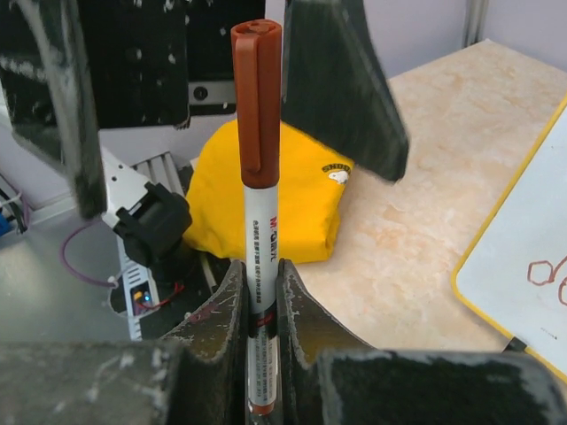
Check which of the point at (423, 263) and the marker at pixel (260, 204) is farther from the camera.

point at (423, 263)

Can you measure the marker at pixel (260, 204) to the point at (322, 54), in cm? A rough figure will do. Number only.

5

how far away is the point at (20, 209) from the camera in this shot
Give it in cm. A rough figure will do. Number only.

71

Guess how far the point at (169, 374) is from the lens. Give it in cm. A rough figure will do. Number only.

3

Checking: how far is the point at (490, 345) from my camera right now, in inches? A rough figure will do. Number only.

16

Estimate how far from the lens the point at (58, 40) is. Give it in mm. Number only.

84

